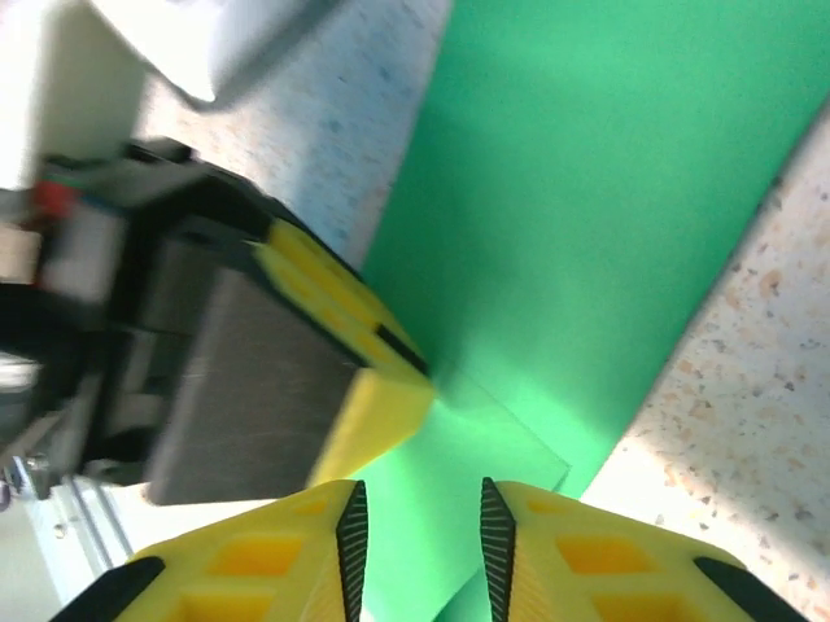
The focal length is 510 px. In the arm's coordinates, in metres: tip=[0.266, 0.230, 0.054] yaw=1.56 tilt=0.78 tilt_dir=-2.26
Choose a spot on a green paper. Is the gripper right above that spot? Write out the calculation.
Green paper: pixel (424, 544)
Going straight down, the gripper lands at: (540, 447)
Offset right in the image ≈ -0.040 m
Offset up in the image ≈ -0.036 m
Image right, in the arm's axes = (cos(yaw), sin(yaw)) = (cos(1.56), sin(1.56)) = (0.011, 1.000)
Image up, in the arm's axes = (-sin(yaw), cos(yaw)) = (-1.000, 0.011)
Move = offset right × image right + offset up × image up = -0.040 × (0.011, 1.000) + (-0.036) × (-1.000, 0.011) = (0.036, -0.040) m
Goal = tip + move = (0.266, 0.230) + (0.036, -0.040) = (0.302, 0.190) m
Length of the move = √(0.036² + (-0.040)²) = 0.054 m
Lined up (within 0.02 m)? 0.054 ≥ 0.02, so no
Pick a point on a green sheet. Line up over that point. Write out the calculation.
Green sheet: pixel (601, 141)
Going straight down, the gripper lands at: (540, 447)
Offset right in the image ≈ 0.017 m
Offset up in the image ≈ 0.075 m
Image right, in the arm's axes = (cos(yaw), sin(yaw)) = (cos(1.56), sin(1.56)) = (0.011, 1.000)
Image up, in the arm's axes = (-sin(yaw), cos(yaw)) = (-1.000, 0.011)
Move = offset right × image right + offset up × image up = 0.017 × (0.011, 1.000) + 0.075 × (-1.000, 0.011) = (-0.075, 0.018) m
Goal = tip + move = (0.266, 0.230) + (-0.075, 0.018) = (0.191, 0.248) m
Length of the move = √((-0.075)² + 0.018²) = 0.077 m
Lined up to begin with (within 0.02 m)? 0.077 ≥ 0.02, so no
